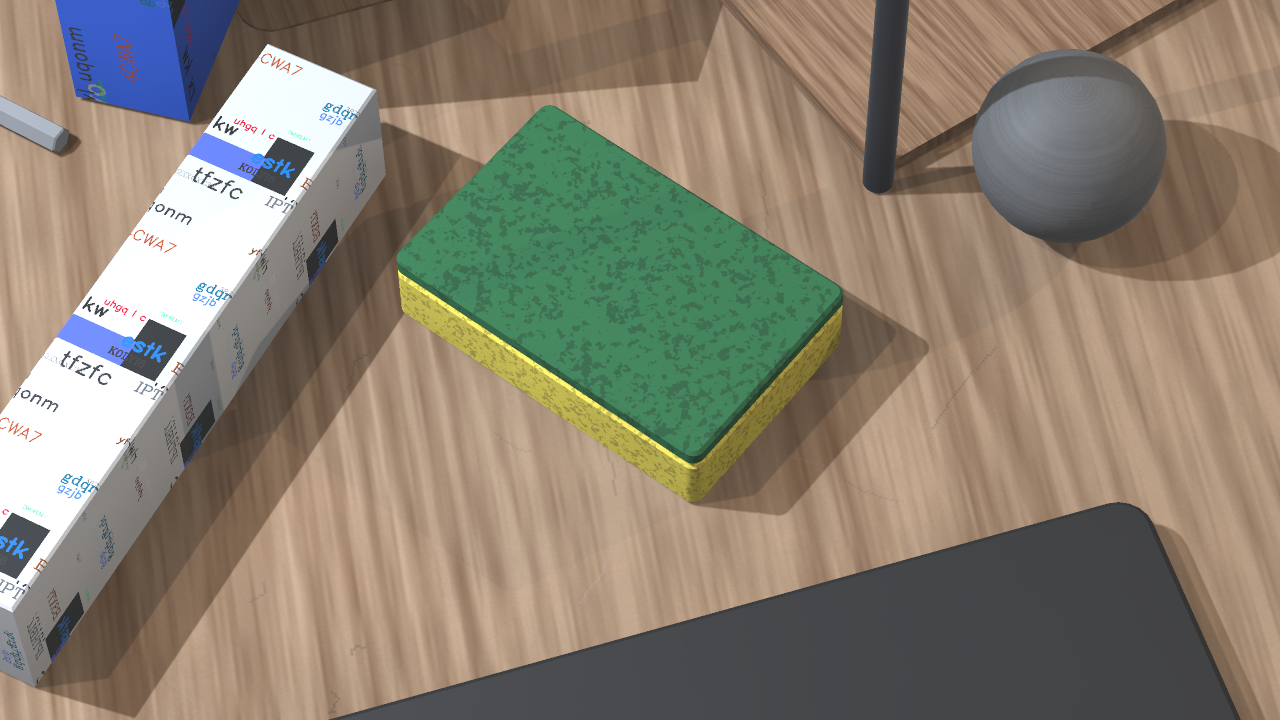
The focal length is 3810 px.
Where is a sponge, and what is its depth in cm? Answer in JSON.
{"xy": [620, 301], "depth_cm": 109.0}
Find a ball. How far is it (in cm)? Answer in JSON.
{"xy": [1069, 145], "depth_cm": 109.0}
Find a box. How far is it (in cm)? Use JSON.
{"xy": [172, 338], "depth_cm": 106.4}
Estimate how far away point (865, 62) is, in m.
1.16
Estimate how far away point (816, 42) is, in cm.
116.6
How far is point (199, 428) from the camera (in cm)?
109.0
